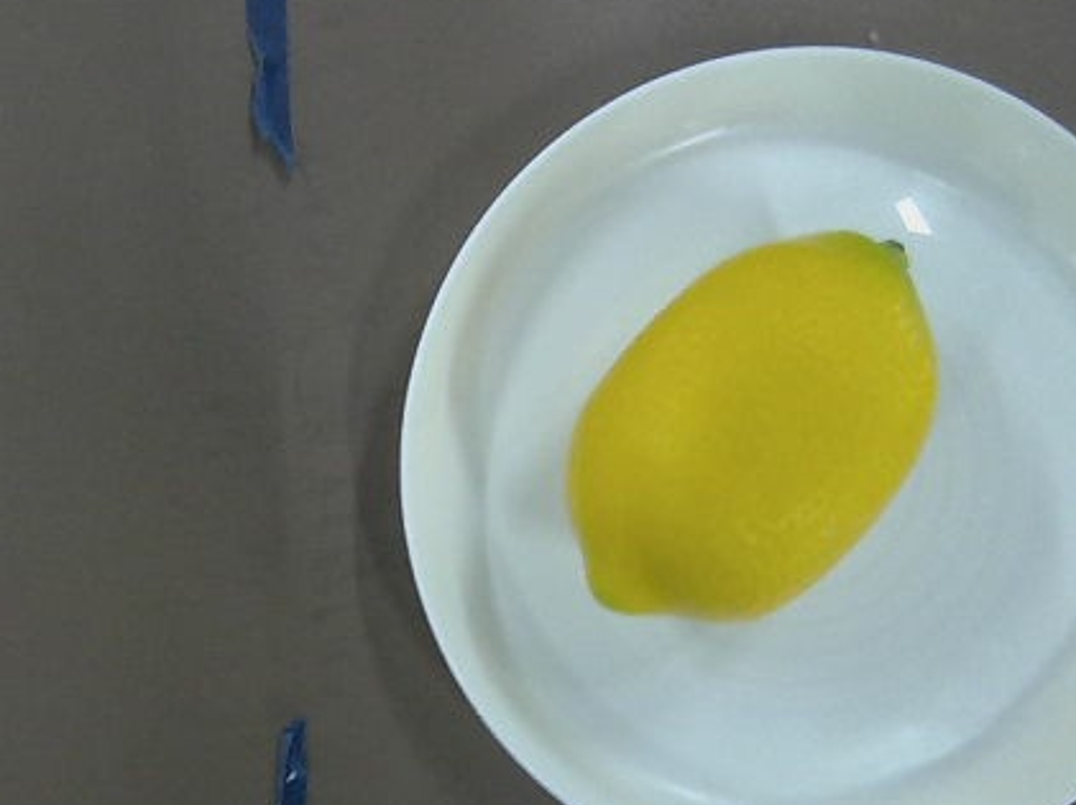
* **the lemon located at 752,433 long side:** 0.09 m
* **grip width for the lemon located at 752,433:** 0.06 m
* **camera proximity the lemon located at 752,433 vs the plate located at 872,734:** The lemon
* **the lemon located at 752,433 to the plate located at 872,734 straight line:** 0.09 m
